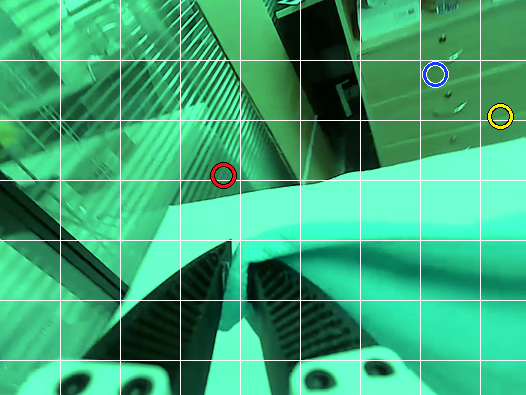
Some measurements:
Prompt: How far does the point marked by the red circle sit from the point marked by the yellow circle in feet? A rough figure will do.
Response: 3

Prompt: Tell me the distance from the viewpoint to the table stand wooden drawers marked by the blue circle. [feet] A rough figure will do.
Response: 4

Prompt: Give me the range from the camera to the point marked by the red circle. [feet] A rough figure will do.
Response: 4

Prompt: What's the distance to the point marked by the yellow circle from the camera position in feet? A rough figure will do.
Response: 4

